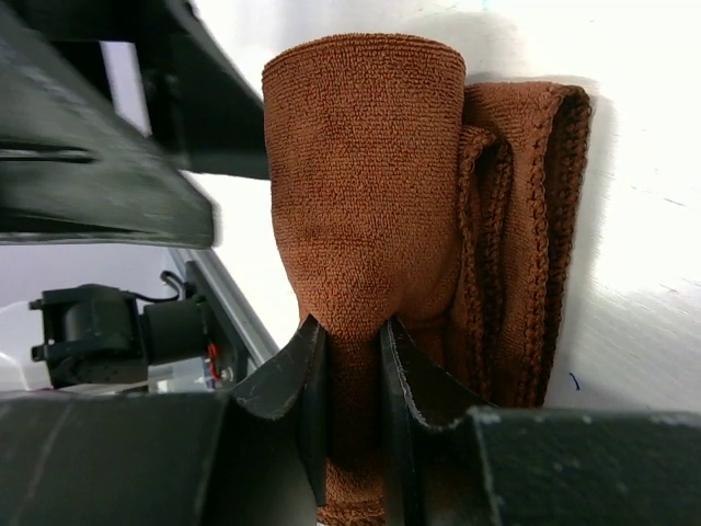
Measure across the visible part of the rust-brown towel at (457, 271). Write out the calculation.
Physical span ≈ 7.9 cm
Edges: (292, 284), (566, 264)
Span in pixels = √((566 − 292)² + (284 − 264)²) = 275 px
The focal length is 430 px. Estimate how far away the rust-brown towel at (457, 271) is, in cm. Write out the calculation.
Distance = focal length × physical span ÷ span in pixels = 430 × 7.9 ÷ 275 = 12.4 cm
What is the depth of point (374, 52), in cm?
11.1
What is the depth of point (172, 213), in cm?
11.5
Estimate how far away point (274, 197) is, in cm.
13.3
